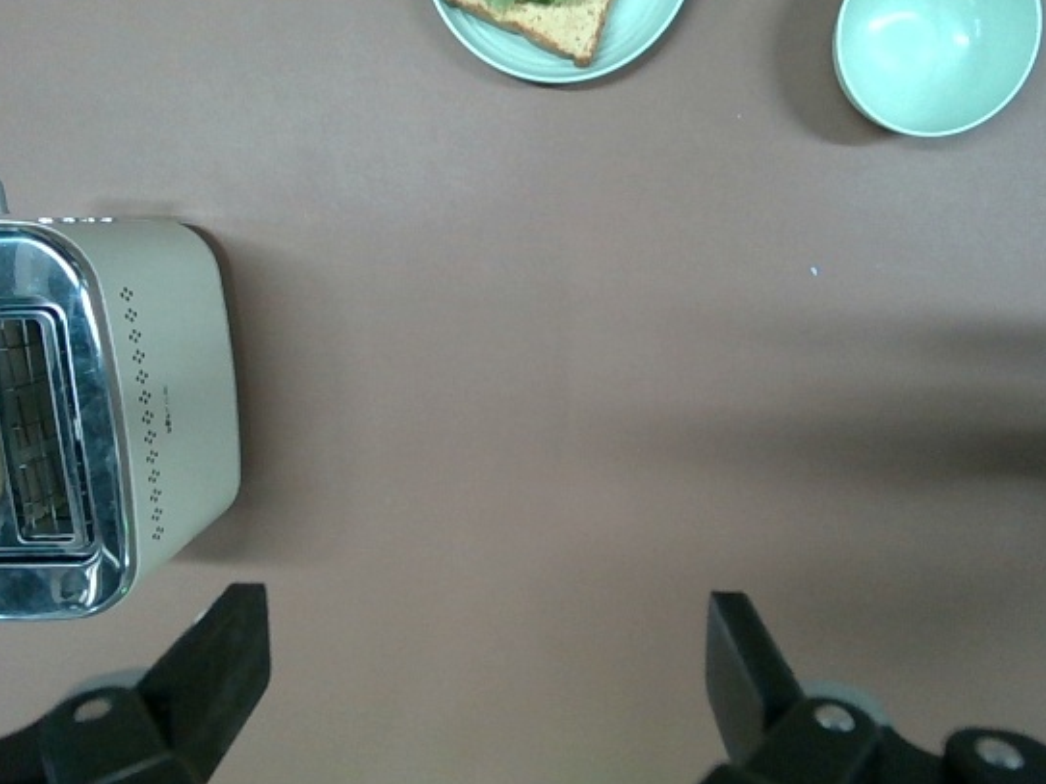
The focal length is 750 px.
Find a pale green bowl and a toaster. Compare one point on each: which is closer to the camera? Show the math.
Pale green bowl: pixel (939, 31), depth ≈ 53.5 cm
Toaster: pixel (87, 326), depth ≈ 43.5 cm
Comparison: 43.5 < 53.5
Closer: toaster
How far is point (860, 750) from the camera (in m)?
0.10
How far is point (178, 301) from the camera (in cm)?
52.3
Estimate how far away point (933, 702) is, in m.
0.64
